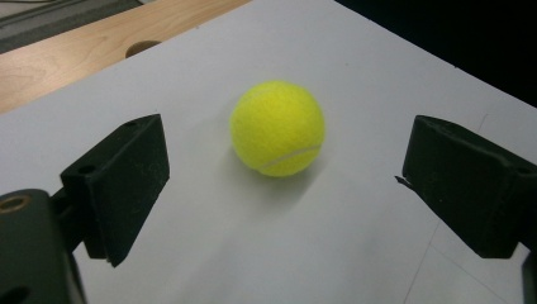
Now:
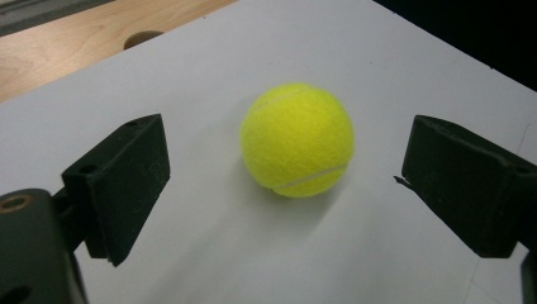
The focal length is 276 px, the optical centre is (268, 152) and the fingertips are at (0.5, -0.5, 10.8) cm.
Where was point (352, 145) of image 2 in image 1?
[322, 130]
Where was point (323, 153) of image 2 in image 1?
[296, 135]
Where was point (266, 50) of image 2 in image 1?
[253, 55]
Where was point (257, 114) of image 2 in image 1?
[243, 106]
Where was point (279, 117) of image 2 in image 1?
[260, 107]
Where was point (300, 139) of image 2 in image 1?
[277, 124]
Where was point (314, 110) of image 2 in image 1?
[289, 101]
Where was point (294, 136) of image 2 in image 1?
[272, 121]
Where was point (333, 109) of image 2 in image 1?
[305, 100]
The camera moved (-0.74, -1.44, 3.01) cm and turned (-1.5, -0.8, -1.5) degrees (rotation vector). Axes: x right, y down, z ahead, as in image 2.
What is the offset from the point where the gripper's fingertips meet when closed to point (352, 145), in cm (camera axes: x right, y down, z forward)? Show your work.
Match in image 1: (322, 130)
Lens distortion: small
Corrected for the turn = (322, 130) rotated by (1.5, 0.8, 1.5) degrees = (327, 124)
Disparity in x = 327 - 352 = -25 px
Pixels from centre = 327 - 268 = 59 px
Depth = (focal length × move right - pixels from centre × move ahead) / disparity = (276 × (-0.74) - 59 × 3.01) / (-25) = (-204.24 - 177.59) / (-25) = -381.83 / (-25) = 15.3 cm
Right of the camera = (x - centre x) × depth / focal length = (352 - 268) × 15.3 / 276 = 4.7 cm
Down from the camera = (y - centre y) × depth / focal length = (145 - 152) × 15.3 / 276 = -0.4 cm
Offset = (right, down, depth) - fingertips = (4.7, -0.4, 15.3) - (0.5, -0.5, 10.8) = (4.2, 0.1, 4.5) cm
Would closing now pinch that exact spot? no
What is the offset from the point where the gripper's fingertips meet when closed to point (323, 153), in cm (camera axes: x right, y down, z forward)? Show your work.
Match in image 1: (296, 135)
Lens distortion: small
Corrected for the turn = (296, 135) rotated by (1.5, 0.8, 1.5) degrees = (300, 128)
Disparity in y = 128 - 153 = -25 px
Pixels from centre = 128 - 152 = -24 px
Depth = (focal length × move down - pixels from centre × move ahead) / disparity = (276 × (-1.44) - (-24) × 3.01) / (-25) = (-397.44 - (-72.24)) / (-25) = -325.2 / (-25) = 13.0 cm
Right of the camera = (x - centre x) × depth / focal length = (323 - 268) × 13.0 / 276 = 2.6 cm
Down from the camera = (y - centre y) × depth / focal length = (153 - 152) × 13.0 / 276 = 0.0 cm
Offset = (right, down, depth) - fingertips = (2.6, 0.0, 13.0) - (0.5, -0.5, 10.8) = (2.1, 0.5, 2.2) cm
Would closing now pinch that exact spot? no
